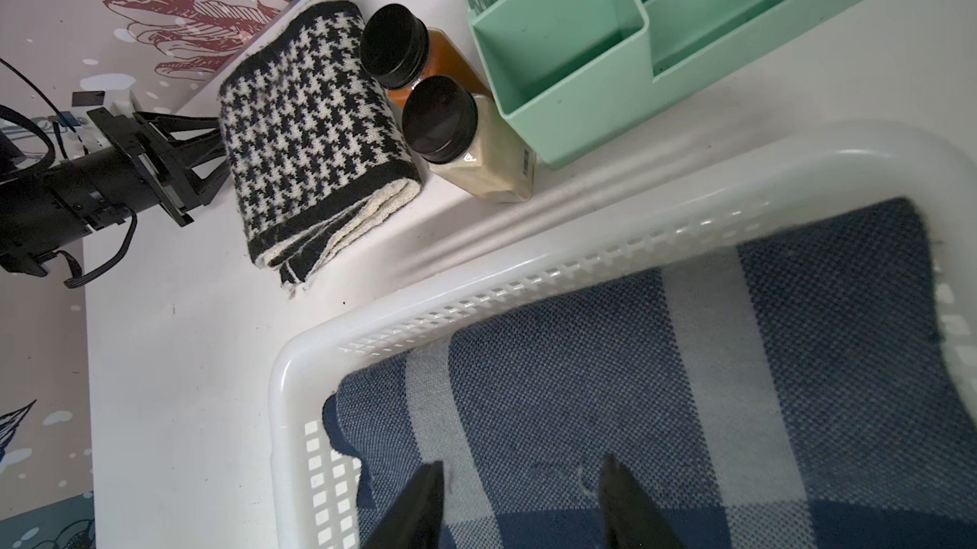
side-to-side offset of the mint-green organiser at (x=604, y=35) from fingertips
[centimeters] Right by 5.9 cm.
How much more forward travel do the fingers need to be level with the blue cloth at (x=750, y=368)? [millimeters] 52 mm.
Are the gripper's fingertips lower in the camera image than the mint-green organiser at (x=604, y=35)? Yes.
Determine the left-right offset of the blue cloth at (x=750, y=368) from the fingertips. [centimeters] Right by 9.3 cm.
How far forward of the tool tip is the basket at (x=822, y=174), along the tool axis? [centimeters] 7.6 cm.
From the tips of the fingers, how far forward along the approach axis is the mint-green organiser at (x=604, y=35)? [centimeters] 23.3 cm.
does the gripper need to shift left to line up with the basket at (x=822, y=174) No.
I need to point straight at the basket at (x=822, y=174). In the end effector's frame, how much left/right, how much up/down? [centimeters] Right by 11.4 cm; up by 5.9 cm.
